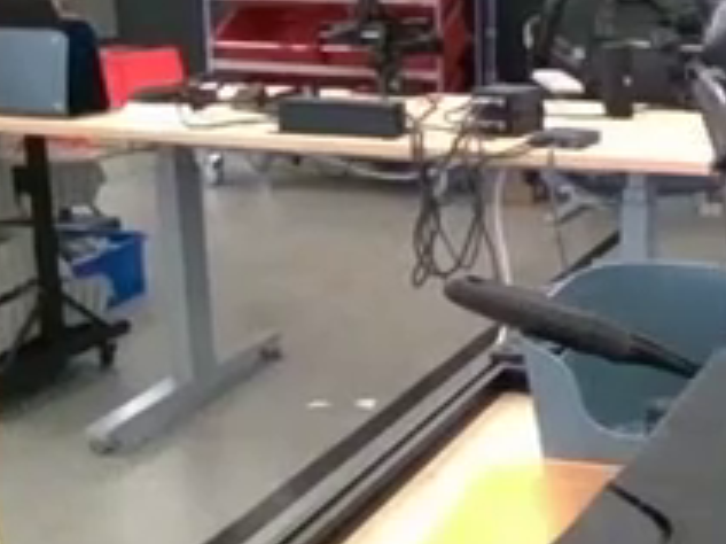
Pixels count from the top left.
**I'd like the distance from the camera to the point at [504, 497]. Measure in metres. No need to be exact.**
0.59

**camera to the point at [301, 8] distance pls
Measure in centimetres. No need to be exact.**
452

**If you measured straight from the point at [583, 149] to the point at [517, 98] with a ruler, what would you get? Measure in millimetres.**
262

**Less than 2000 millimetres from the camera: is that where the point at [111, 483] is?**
No

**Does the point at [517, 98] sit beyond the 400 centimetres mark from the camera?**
No

